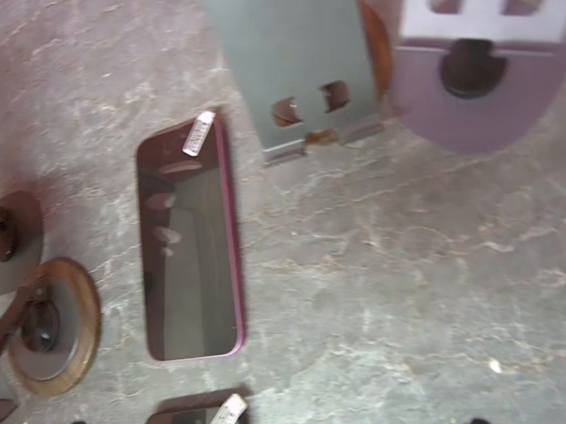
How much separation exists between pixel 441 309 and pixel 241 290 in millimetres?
114

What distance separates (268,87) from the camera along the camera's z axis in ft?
0.669

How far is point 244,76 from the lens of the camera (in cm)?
20.1

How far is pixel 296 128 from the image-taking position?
8.53 inches

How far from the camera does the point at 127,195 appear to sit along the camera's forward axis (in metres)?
0.284

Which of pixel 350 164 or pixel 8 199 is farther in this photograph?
pixel 8 199

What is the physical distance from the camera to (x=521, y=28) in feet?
0.491

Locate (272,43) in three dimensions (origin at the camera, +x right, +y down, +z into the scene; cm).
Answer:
(-0.6, -7.7, 19.0)

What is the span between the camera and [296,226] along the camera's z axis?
0.764ft

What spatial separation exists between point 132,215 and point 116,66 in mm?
121

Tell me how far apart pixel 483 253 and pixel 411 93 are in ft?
0.303

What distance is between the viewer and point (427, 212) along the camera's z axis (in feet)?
0.685

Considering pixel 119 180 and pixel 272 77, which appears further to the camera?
pixel 119 180

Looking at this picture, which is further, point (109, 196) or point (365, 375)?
point (109, 196)

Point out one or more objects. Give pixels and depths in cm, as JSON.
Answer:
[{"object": "grey stand", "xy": [287, 18], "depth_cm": 18.4}]

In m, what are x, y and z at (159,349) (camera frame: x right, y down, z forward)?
(-0.080, 0.084, 0.242)

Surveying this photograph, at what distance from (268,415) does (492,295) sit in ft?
0.446

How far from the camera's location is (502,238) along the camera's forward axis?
19.4 cm
